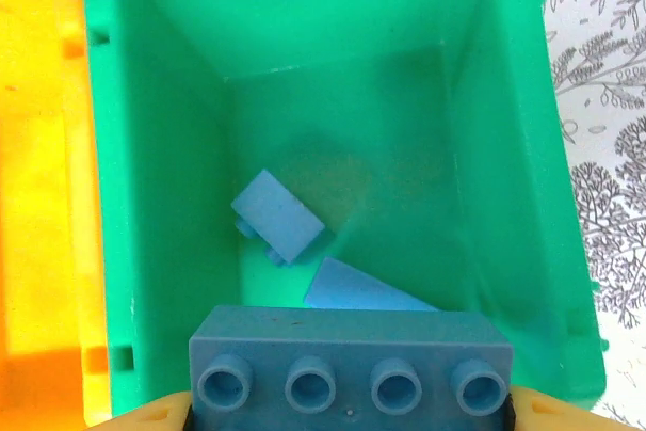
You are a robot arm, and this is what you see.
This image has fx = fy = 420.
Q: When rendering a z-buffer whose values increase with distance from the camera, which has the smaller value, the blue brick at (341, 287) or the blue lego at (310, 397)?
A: The blue lego.
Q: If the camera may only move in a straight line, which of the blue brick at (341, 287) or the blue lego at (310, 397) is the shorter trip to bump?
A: The blue lego.
